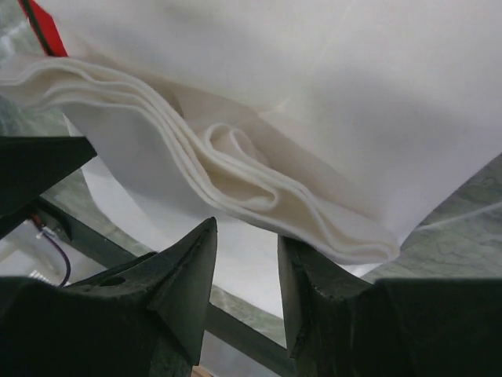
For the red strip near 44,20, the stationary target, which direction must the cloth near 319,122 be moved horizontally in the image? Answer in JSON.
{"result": "left"}

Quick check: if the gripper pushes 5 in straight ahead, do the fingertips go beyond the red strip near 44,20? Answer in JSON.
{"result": true}

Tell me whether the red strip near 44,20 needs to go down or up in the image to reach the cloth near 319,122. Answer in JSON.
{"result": "down"}

